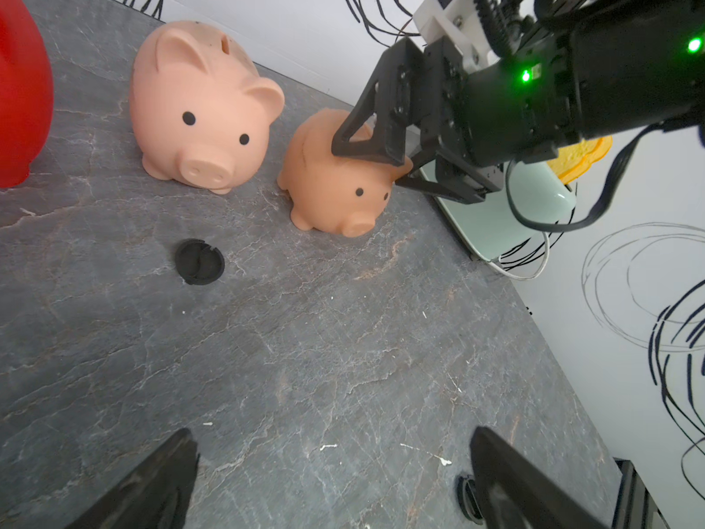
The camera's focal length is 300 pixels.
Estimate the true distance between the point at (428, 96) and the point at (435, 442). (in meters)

~0.282m

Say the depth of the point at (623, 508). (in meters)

Somewhere near 0.466m.

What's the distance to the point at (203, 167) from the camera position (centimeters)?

Around 20.2cm.

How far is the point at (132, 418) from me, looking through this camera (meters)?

Somewhere near 0.158m.

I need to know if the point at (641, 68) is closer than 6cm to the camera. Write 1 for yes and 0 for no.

0

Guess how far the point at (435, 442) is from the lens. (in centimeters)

About 29.4cm.

